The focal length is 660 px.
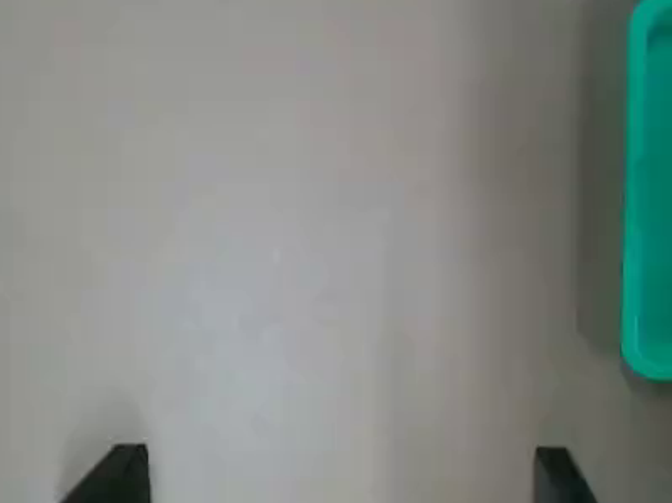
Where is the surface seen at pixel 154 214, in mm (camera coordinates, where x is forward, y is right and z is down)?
(598, -162, -33)

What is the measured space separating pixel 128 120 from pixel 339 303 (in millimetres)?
248

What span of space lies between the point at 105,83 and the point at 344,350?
0.319 meters

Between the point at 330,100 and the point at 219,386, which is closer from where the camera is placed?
the point at 330,100

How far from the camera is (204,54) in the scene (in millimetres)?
575

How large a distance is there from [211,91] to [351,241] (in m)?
0.180

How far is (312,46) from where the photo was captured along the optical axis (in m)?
0.566

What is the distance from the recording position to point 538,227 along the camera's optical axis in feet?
1.873

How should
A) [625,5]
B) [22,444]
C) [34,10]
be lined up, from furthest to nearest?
[22,444] > [34,10] > [625,5]

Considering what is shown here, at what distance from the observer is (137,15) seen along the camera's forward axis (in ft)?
1.887

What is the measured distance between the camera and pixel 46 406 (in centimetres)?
63.3

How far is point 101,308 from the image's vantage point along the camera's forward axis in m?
0.615

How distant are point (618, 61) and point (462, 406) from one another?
0.337 metres

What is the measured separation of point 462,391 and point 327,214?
20.4 cm

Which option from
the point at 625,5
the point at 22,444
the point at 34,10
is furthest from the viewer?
the point at 22,444

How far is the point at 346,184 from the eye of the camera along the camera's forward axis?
580 millimetres

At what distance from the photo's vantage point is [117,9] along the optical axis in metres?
0.576

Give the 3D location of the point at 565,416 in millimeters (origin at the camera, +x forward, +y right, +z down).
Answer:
(592, 212, 153)

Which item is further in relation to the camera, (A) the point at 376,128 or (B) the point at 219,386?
(B) the point at 219,386

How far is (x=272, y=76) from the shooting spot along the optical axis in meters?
0.573

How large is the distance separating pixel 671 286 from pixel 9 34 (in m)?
0.627

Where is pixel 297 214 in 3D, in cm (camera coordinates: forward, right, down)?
(58.7, -3.4, -3.3)

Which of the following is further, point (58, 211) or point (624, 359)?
point (58, 211)
